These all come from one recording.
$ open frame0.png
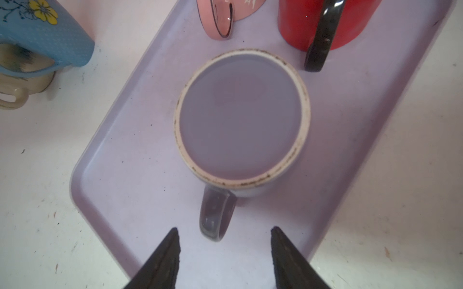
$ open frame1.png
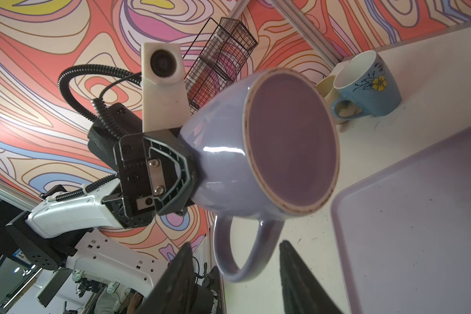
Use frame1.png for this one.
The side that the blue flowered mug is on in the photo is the right.
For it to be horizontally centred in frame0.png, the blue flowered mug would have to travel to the right.
